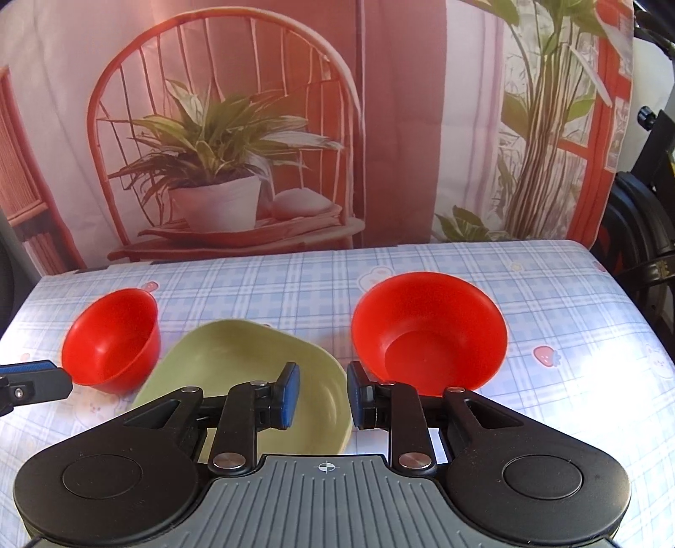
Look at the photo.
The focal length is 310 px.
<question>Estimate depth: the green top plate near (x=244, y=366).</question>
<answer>approx. 244mm</answer>
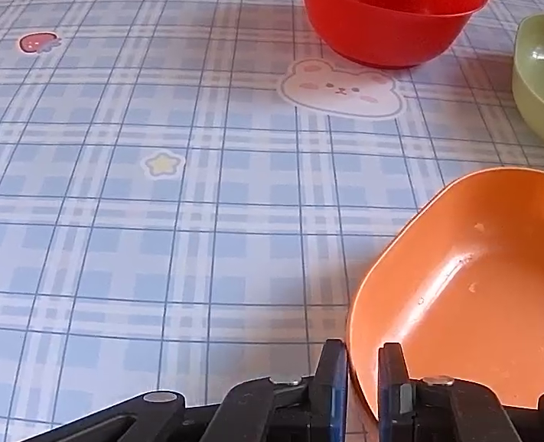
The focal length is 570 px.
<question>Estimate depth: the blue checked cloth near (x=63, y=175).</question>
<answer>approx. 233mm</answer>
